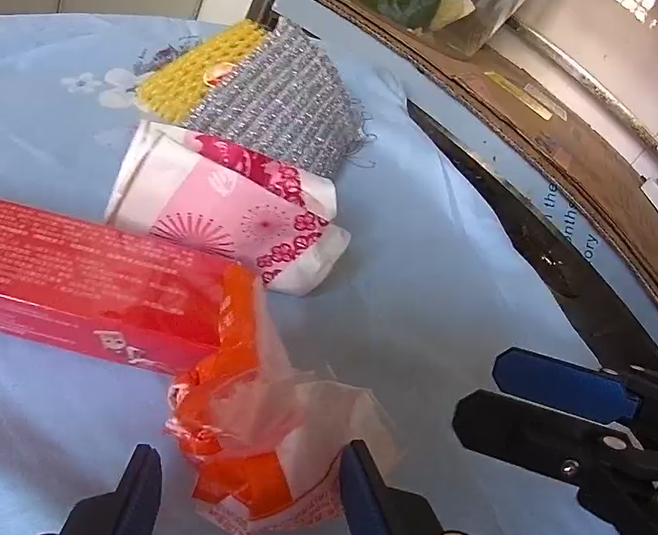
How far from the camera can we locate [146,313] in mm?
135

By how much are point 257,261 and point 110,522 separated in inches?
4.78

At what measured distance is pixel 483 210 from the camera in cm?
31.4

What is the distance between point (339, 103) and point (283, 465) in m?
0.220

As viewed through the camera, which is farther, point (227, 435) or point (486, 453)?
point (486, 453)

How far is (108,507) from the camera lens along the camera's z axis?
79 mm

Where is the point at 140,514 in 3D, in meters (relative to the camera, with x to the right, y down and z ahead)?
(-0.038, 0.050, 0.085)

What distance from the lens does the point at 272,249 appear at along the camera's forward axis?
182 millimetres

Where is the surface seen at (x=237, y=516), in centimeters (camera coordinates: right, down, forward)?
(-2.2, 6.2, 10.8)

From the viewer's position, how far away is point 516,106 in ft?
1.512

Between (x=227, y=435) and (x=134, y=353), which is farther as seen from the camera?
(x=134, y=353)

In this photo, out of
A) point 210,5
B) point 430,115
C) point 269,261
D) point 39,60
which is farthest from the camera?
point 210,5

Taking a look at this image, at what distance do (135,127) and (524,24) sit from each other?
0.701 m

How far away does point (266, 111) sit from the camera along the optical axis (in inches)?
9.07

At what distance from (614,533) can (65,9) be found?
1.022 m

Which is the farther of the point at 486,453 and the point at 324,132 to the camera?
the point at 324,132

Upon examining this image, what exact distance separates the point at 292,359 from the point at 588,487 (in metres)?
0.113

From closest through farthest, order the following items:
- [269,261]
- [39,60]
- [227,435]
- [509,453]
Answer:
1. [227,435]
2. [509,453]
3. [269,261]
4. [39,60]

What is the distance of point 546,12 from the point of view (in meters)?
0.659

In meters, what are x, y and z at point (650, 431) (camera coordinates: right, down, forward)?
(0.129, 0.057, 0.153)

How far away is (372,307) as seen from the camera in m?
0.218

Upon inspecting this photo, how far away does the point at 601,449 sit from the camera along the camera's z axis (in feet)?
0.354

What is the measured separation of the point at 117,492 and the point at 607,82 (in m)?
0.833
